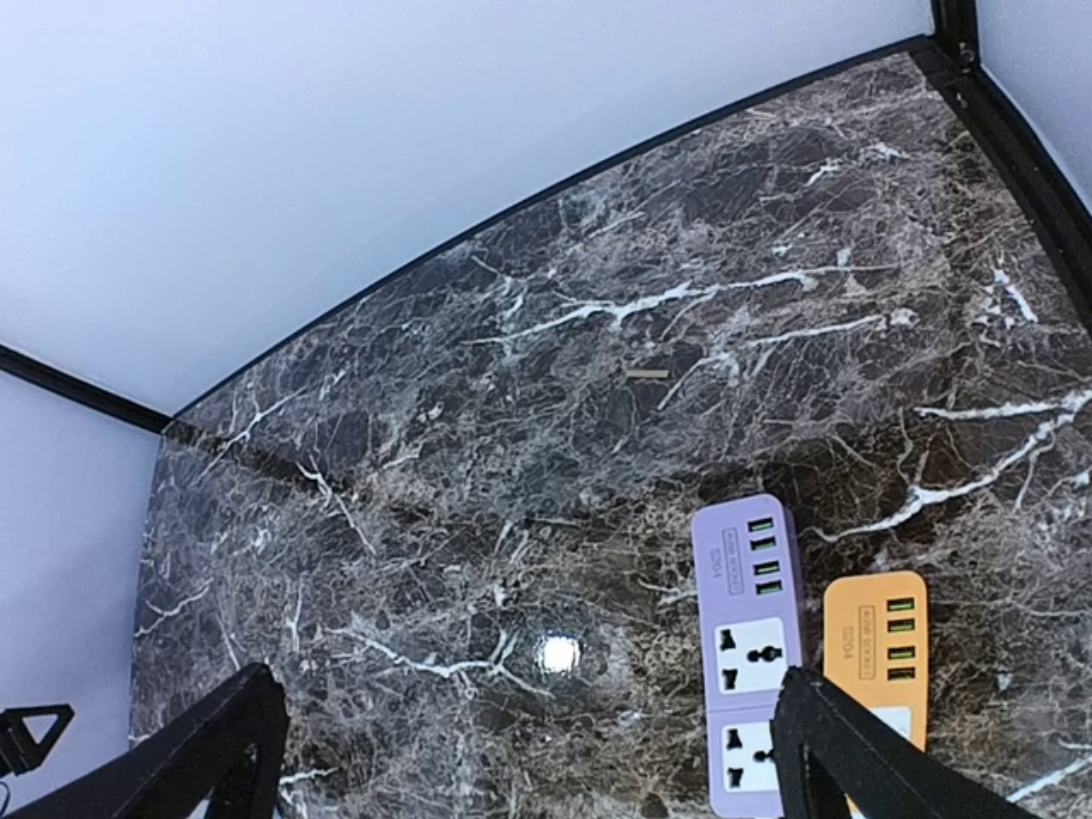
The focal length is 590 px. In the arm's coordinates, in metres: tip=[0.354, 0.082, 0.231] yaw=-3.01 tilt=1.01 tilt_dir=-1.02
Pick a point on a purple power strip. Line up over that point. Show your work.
Purple power strip: at (746, 649)
Spot straight below the gripper: (764, 670)
Error right in the image ≈ -0.008 m
Error up in the image ≈ 0.011 m
Image right, in the arm's axes = (cos(yaw), sin(yaw)) = (cos(-3.01), sin(-3.01)) = (-0.991, -0.131)
Image up, in the arm's axes = (-sin(yaw), cos(yaw)) = (0.131, -0.991)
Move = error right · image right + error up · image up = -0.008 · (-0.991, -0.131) + 0.011 · (0.131, -0.991) = (0.009, -0.010) m
Target = tip + move = (0.354, 0.082) + (0.009, -0.010) = (0.363, 0.072) m
Distance to move = √(0.009² + (-0.010)²) = 0.013 m
Lined up already (within 0.02 m)? 0.013 < 0.02, so yes
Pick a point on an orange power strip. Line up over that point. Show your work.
Orange power strip: at (879, 640)
Spot straight below the gripper: (764, 670)
Error right in the image ≈ 0.056 m
Error up in the image ≈ 0.006 m
Image right, in the arm's axes = (cos(yaw), sin(yaw)) = (cos(-3.01), sin(-3.01)) = (-0.991, -0.131)
Image up, in the arm's axes = (-sin(yaw), cos(yaw)) = (0.131, -0.991)
Move = error right · image right + error up · image up = 0.056 · (-0.991, -0.131) + 0.006 · (0.131, -0.991) = (-0.055, -0.013) m
Target = tip + move = (0.354, 0.082) + (-0.055, -0.013) = (0.299, 0.069) m
Distance to move = √((-0.055)² + (-0.013)²) = 0.057 m
Lined up already (within 0.02 m)? 0.057 ≥ 0.02, so no
